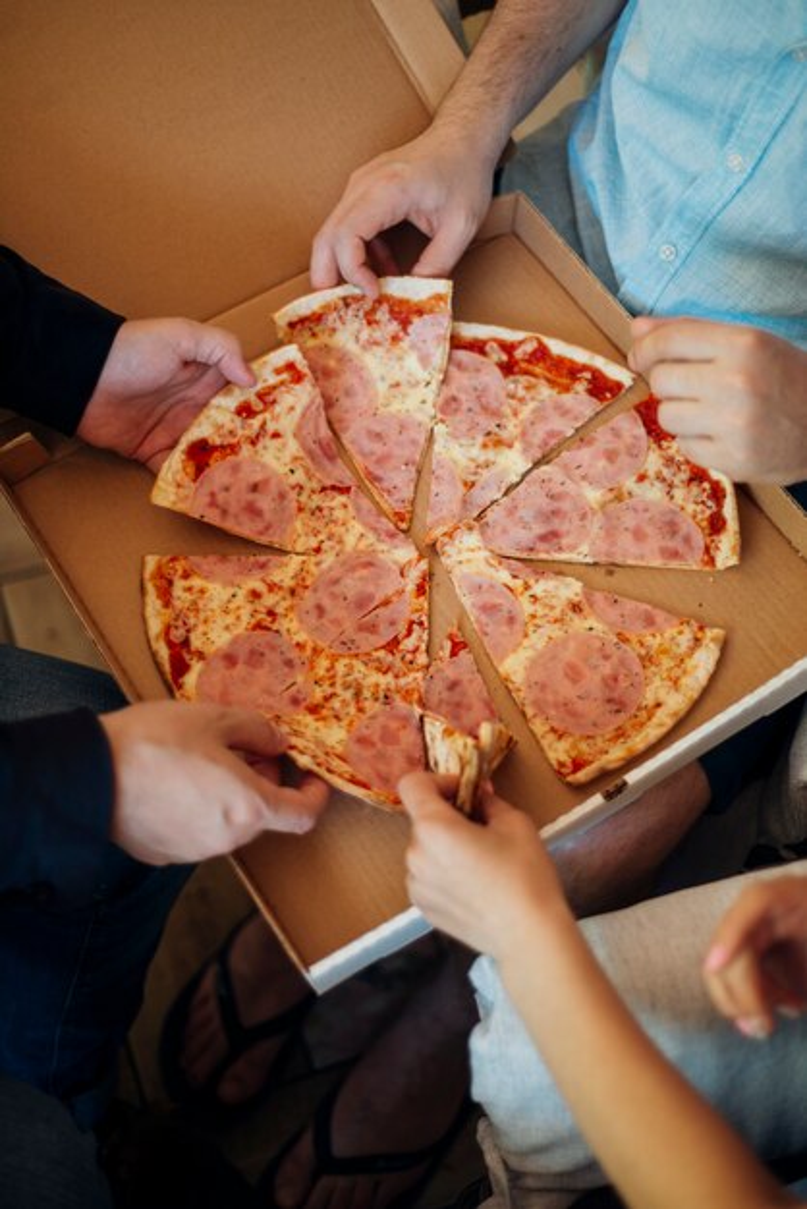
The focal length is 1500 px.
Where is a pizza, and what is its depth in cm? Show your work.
Position in the image: (375, 580)
Edges: (155, 499), (723, 638)
Apparent span = √((723 − 155)² + (638 − 499)²) = 585 px
True span ≈ 31.0 cm
Depth = focal length × true span / apparent span = 1500 × 31.0 / 585 = 79.5 cm
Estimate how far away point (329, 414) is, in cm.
82.6
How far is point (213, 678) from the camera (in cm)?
74.7
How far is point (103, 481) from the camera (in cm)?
78.9
